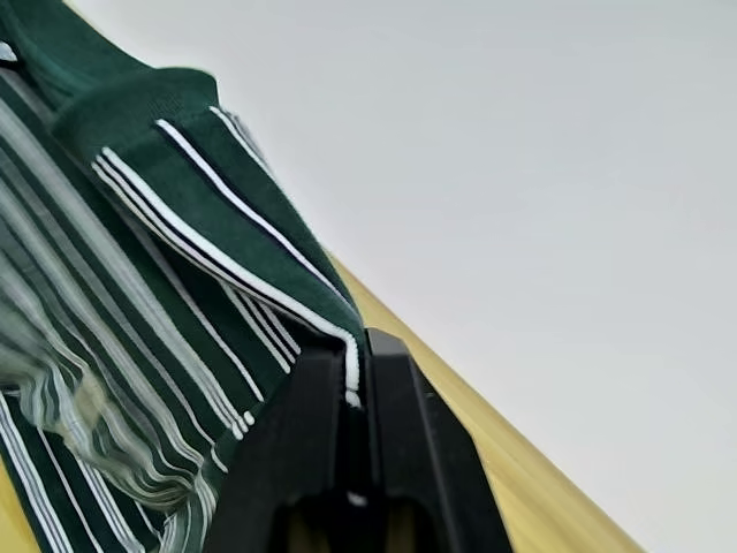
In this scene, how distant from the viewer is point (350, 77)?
18.72 inches

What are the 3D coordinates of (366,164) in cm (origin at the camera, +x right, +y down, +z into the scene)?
(-0.4, -19.1, 49.9)

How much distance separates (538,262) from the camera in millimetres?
423

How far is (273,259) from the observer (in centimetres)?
9.5

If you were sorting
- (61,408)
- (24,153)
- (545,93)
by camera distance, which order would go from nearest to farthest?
(24,153) < (61,408) < (545,93)

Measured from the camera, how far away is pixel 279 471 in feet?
0.187

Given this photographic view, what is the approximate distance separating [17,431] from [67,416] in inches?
2.37

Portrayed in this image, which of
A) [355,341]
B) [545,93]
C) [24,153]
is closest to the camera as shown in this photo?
[355,341]

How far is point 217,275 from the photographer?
0.095 metres

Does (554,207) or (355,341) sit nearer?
(355,341)

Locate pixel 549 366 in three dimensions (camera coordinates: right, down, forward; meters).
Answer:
(0.236, 0.091, 0.458)

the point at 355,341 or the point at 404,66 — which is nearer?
the point at 355,341

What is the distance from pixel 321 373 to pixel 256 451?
18 mm

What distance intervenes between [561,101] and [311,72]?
33.6 centimetres

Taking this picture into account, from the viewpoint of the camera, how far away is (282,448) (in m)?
0.061

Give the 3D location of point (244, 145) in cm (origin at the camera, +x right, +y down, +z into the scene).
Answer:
(-3.8, -4.6, 10.7)

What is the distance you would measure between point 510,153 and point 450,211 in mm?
95

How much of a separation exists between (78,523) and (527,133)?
20.31 inches

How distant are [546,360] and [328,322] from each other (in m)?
0.451

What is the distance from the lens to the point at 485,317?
0.482 metres

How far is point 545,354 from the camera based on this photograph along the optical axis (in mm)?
456

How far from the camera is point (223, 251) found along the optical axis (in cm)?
9.5
